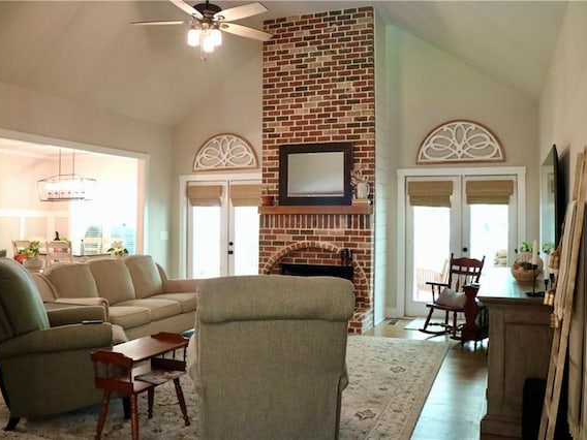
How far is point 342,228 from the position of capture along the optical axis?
6.67 meters

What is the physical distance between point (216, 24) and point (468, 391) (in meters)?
3.77

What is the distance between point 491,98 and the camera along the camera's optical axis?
681 cm

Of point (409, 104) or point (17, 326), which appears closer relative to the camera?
point (17, 326)

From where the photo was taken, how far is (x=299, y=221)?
22.6 ft

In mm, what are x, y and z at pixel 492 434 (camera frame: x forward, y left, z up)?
(3294, -1207, -1301)

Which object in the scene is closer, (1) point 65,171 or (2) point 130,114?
(2) point 130,114

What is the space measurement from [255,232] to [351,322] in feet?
7.69

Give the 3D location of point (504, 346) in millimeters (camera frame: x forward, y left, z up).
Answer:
(3296, -1283, -768)

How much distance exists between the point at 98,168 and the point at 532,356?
8849 mm

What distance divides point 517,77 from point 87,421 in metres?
5.42

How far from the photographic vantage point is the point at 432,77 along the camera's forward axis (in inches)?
279

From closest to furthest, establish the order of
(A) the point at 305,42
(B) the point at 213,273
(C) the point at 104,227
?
(A) the point at 305,42 < (B) the point at 213,273 < (C) the point at 104,227

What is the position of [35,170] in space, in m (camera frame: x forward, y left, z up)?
(10.25, 4.89, 0.93)

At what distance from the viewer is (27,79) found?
597cm

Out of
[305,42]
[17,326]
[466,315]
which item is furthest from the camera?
[305,42]

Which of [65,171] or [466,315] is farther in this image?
[65,171]

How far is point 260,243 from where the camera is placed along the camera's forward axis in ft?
23.2

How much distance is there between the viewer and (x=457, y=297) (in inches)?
232

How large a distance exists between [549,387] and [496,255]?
422 centimetres

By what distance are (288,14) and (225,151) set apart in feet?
7.37

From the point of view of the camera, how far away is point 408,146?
720cm

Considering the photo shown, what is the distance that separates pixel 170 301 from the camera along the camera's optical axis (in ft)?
18.7
